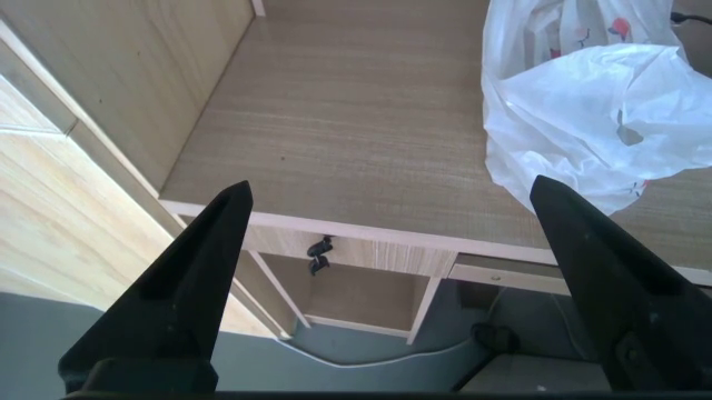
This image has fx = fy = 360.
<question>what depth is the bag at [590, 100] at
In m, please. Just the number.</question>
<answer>0.292</answer>
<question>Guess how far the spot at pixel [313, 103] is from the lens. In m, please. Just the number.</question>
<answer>0.434</answer>
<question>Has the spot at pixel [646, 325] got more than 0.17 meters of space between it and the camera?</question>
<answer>No.</answer>
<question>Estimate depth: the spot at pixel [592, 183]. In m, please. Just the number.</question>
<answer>0.302</answer>
